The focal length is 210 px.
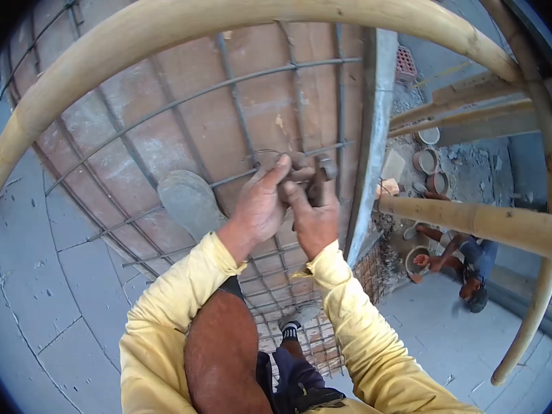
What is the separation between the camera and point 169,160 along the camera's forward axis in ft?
1.229

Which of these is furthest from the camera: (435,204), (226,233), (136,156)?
(435,204)

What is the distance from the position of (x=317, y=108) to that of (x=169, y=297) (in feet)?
1.340

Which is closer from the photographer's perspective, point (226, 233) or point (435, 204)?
point (226, 233)

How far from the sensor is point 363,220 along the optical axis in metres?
0.576

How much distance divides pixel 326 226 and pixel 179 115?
29.9 centimetres

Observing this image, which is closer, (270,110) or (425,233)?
(270,110)

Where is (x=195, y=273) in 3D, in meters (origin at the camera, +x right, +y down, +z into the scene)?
(-0.111, 0.090, 0.266)

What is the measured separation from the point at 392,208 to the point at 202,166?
576 millimetres

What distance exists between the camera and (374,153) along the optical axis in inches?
15.89

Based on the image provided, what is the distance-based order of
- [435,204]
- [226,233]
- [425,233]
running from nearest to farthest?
[226,233] < [435,204] < [425,233]

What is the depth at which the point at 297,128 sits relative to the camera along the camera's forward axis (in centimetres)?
39.5

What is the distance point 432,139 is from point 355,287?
211.2cm

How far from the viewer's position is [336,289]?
286 mm

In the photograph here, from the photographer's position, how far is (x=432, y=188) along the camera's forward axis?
1733 millimetres

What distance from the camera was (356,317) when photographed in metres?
0.270

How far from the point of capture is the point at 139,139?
325 millimetres

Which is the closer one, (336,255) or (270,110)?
(336,255)

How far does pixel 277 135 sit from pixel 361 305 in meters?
0.337

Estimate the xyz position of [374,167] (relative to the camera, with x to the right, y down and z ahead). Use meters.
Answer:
(0.217, -0.090, 0.428)

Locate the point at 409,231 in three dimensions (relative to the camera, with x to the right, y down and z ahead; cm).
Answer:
(137.5, 24.4, 186.5)

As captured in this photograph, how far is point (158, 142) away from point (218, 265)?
0.255 meters

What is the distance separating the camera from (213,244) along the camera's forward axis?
0.906 ft
